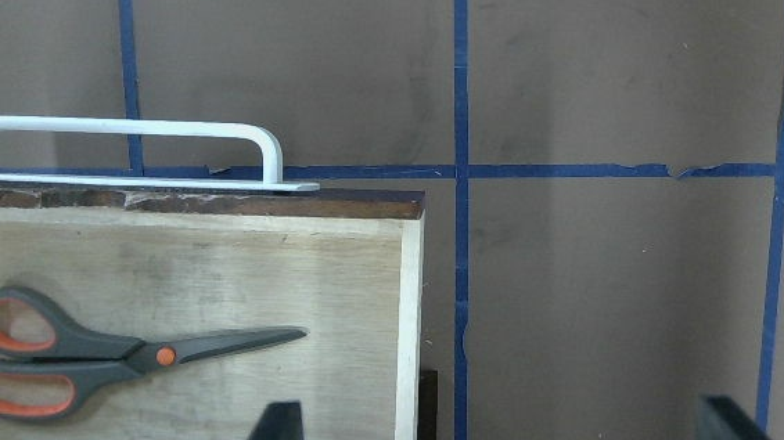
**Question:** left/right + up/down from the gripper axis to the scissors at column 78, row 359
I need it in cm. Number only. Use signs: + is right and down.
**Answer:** (-22.0, 6.3)

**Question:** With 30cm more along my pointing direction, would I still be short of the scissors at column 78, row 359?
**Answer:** no

